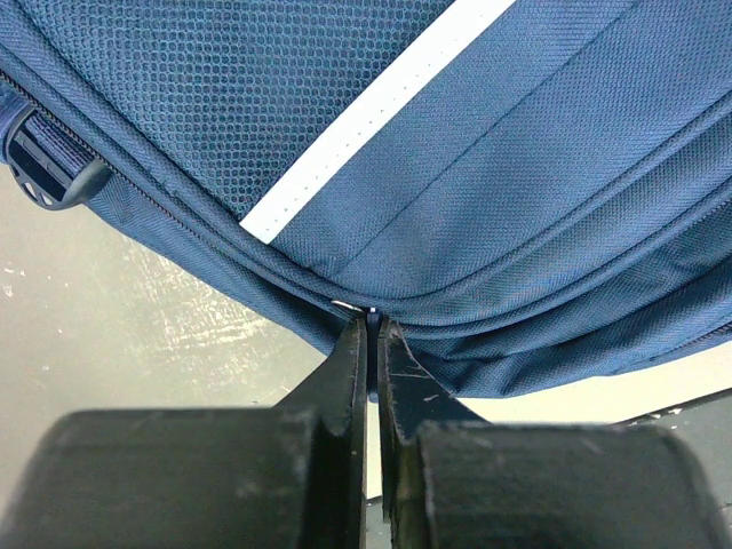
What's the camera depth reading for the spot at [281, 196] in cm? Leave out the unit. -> 11.4
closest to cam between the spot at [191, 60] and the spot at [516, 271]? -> spot at [191, 60]
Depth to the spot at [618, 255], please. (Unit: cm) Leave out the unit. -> 13.8
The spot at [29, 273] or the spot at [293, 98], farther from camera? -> spot at [29, 273]
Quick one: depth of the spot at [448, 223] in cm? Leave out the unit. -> 12.6
